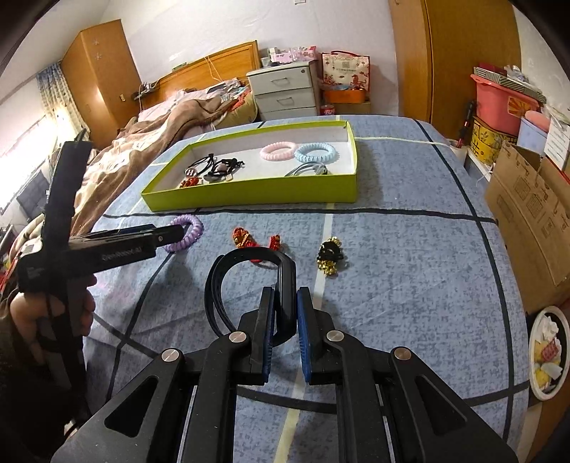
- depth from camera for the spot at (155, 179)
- 0.278 metres
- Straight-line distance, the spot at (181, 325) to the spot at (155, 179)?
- 0.230 metres
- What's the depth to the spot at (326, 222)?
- 0.191 metres
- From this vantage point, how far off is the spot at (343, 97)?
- 1.247 metres
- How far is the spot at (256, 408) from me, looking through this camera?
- 0.101 metres
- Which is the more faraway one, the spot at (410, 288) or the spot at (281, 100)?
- the spot at (281, 100)
